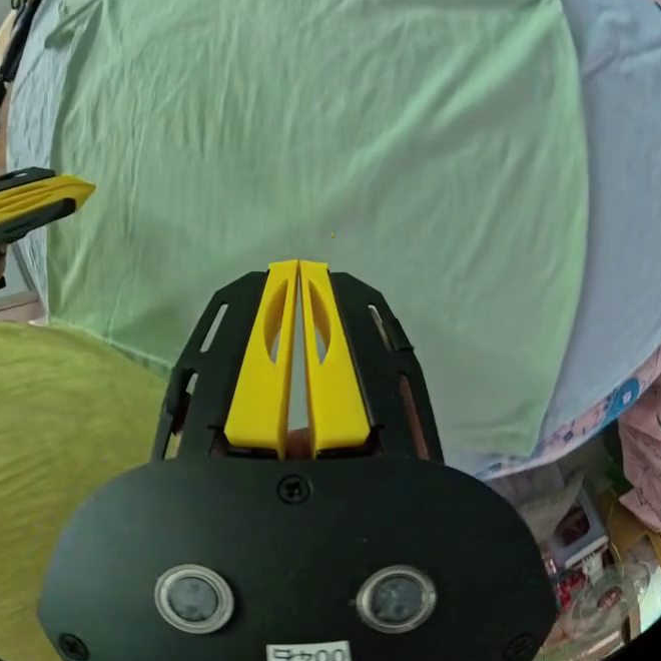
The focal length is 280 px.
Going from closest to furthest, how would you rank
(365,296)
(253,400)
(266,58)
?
(253,400)
(365,296)
(266,58)

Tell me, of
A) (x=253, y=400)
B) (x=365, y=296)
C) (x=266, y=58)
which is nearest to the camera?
(x=253, y=400)

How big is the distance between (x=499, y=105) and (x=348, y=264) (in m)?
0.175

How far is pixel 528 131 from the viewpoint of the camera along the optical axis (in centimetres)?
14.7

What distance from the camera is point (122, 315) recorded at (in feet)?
0.846

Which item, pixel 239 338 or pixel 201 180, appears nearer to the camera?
pixel 239 338

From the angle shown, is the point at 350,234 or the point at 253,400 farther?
the point at 350,234

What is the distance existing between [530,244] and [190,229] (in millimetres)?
283

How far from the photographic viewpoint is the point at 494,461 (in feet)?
0.800

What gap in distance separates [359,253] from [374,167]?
0.212ft

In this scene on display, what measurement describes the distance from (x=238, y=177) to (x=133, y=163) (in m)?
0.126

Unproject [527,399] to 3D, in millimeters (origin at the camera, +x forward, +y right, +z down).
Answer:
(220, 179, 69)

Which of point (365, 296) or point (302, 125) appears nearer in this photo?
point (365, 296)

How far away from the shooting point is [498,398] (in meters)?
0.224

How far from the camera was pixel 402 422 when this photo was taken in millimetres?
68

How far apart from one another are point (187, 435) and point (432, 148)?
21.6cm

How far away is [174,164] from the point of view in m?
0.191

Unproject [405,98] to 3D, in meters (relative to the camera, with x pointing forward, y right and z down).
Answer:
(0.153, 0.060, -0.164)

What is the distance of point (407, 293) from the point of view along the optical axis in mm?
207

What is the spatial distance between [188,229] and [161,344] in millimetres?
127

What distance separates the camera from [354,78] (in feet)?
0.494

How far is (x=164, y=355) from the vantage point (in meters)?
0.266

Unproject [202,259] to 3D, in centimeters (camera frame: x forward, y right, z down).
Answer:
(22.0, -11.2, -5.9)
